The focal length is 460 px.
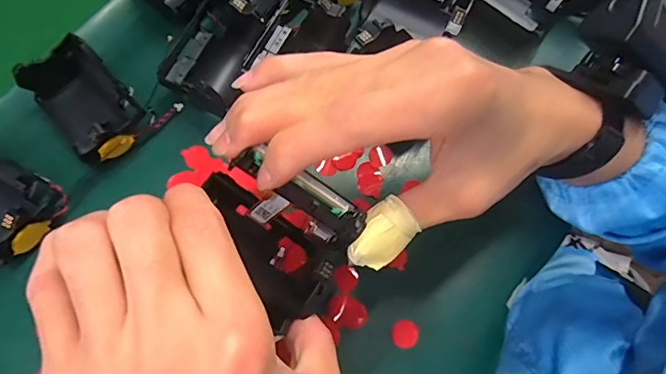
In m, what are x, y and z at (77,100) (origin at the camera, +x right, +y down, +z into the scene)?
(-0.169, -0.057, 0.302)

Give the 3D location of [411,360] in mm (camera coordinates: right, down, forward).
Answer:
(47, 103, 271)

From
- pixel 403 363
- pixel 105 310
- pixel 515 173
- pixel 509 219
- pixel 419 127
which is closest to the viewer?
pixel 105 310

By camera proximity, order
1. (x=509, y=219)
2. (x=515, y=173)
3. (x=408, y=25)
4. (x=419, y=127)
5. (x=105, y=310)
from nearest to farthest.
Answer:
(x=105, y=310) → (x=419, y=127) → (x=515, y=173) → (x=509, y=219) → (x=408, y=25)

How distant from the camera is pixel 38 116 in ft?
0.998

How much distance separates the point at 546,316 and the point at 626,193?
228 millimetres

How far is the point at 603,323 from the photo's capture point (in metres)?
0.420

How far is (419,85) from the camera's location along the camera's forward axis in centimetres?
16.8

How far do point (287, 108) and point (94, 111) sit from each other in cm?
18.1

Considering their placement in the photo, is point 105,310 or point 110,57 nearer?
point 105,310

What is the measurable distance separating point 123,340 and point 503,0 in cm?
34.5

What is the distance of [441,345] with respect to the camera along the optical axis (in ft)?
0.903

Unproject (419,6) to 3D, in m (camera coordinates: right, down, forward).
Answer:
(0.064, -0.132, 0.335)

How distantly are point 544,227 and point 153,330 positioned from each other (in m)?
0.252

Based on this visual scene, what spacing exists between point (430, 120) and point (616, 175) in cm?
16.4

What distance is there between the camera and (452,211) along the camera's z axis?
0.682ft

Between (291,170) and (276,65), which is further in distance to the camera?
(276,65)

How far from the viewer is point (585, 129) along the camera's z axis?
0.755 feet

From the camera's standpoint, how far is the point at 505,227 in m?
0.297

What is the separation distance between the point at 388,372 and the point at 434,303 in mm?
49

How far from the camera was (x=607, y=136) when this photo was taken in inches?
9.26

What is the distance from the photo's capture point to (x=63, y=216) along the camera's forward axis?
0.923ft

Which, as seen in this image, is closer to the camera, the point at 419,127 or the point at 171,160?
the point at 419,127
